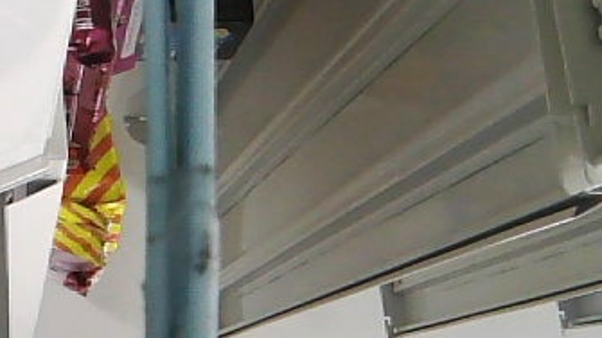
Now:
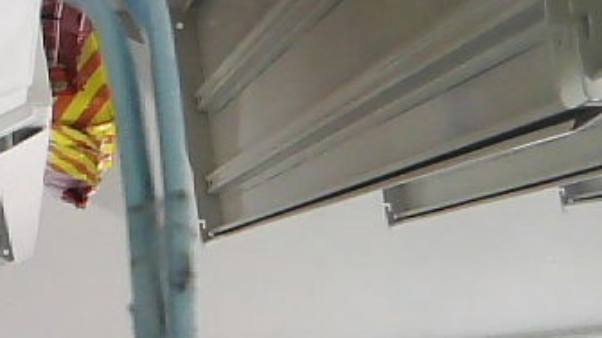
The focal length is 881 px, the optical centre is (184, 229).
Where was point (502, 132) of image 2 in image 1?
[505, 222]
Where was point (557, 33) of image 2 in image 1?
[559, 121]
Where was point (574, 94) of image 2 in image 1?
[575, 180]
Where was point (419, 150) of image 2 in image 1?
[422, 244]
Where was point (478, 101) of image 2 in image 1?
[481, 194]
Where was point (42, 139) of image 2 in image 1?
[54, 195]
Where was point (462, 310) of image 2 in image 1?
out of view
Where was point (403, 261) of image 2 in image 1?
out of view
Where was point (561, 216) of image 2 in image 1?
out of view
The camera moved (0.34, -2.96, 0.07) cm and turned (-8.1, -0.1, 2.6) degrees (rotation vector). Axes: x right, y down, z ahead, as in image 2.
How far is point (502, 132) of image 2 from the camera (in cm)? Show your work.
Same point in image 1: (505, 222)
Lens distortion: small
Corrected for the turn = (505, 222) rotated by (8.1, 0.1, -2.6) degrees = (507, 82)
Shift in y = 82 − 132 = -50 px
Pixels from centre = 82 − 229 = -147 px
Depth = (focal length × move down − pixels from centre × move ahead) ÷ shift = (881 × (-2.96) − (-147) × 0.07) ÷ (-50) = (-2607.76 − (-10.29)) ÷ (-50) = -2597.47 ÷ (-50) = 51.9 cm
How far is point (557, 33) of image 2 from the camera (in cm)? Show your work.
Same point in image 1: (559, 121)
Lens distortion: small
Corrected for the turn = (559, 121) rotated by (8.1, 0.1, -2.6) degrees = (564, -26)
Shift in y = -26 − 33 = -59 px
Pixels from centre = -26 − 229 = -255 px
Depth = (focal length × move down − pixels from centre × move ahead) ÷ shift = (881 × (-2.96) − (-255) × 0.07) ÷ (-59) = (-2607.76 − (-17.85)) ÷ (-59) = -2589.91 ÷ (-59) = 43.9 cm
